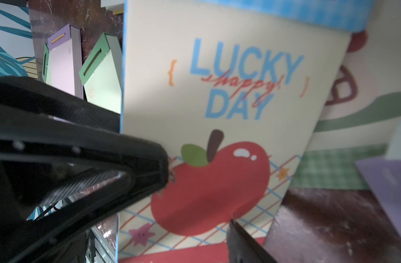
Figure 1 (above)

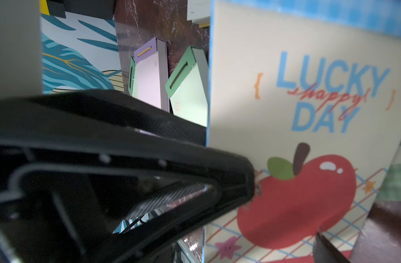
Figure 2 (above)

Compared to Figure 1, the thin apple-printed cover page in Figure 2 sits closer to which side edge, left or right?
right
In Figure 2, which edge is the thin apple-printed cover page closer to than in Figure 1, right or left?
right
